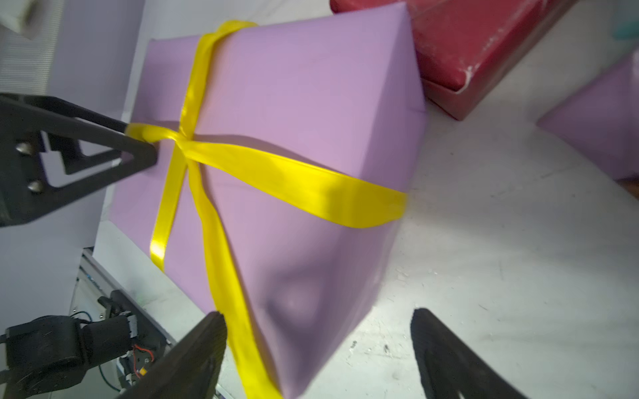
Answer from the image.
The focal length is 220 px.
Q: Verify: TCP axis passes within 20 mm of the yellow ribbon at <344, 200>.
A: Nope
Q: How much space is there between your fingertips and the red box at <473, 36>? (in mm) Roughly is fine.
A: 168
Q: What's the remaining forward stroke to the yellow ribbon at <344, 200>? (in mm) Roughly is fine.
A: 22
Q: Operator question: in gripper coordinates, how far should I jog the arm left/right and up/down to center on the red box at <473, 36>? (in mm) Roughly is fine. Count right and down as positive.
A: 91, -107
